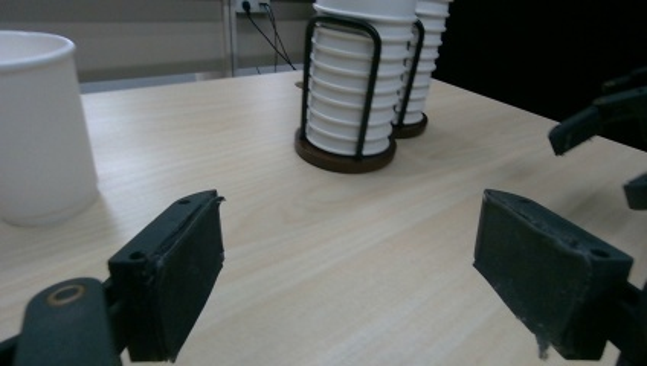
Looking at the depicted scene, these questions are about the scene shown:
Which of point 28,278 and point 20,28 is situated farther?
point 20,28

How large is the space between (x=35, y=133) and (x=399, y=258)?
0.236 m

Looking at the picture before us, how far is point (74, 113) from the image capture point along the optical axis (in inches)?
8.28

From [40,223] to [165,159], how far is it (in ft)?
0.354

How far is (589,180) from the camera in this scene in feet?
1.138

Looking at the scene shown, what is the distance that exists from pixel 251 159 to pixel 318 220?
0.107 metres

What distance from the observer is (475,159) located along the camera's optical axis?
363 mm

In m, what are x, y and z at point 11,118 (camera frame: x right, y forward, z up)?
(-0.169, 0.178, 0.035)

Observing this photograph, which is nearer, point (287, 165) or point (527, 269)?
point (527, 269)

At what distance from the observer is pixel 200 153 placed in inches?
12.71

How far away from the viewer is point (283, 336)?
171 mm

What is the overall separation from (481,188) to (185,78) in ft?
5.171

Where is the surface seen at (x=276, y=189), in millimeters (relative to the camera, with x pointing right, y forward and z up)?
(-39, 282, -5)

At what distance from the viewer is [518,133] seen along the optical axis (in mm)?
440

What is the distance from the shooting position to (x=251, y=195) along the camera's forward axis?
27.1 centimetres

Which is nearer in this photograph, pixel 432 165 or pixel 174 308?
pixel 174 308

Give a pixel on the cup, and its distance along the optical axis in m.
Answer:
(38, 130), 0.191 m

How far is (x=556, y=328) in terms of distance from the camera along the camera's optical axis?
0.227 ft
